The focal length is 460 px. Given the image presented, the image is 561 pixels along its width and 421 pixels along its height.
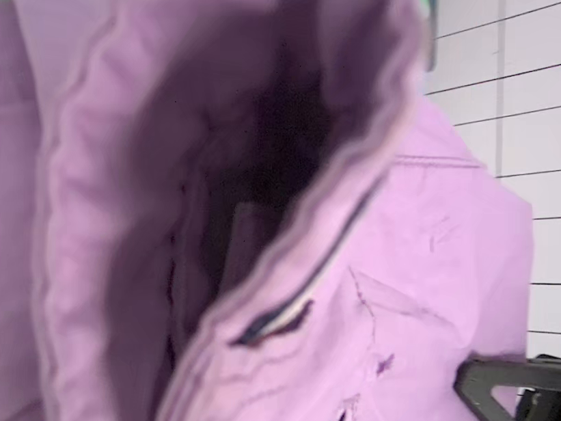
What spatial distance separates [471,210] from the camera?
0.807 feet

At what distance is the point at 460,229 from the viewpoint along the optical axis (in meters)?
0.239

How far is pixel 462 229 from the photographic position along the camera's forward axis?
241mm

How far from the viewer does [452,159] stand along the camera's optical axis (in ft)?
0.768

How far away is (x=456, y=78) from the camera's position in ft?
2.822

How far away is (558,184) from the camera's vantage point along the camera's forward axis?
78.9 centimetres

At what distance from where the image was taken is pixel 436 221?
22.6 centimetres

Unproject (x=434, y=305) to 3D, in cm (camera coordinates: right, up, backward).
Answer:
(6.3, -4.0, -22.7)

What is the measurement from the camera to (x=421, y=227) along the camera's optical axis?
218 mm

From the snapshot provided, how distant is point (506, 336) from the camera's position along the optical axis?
268mm
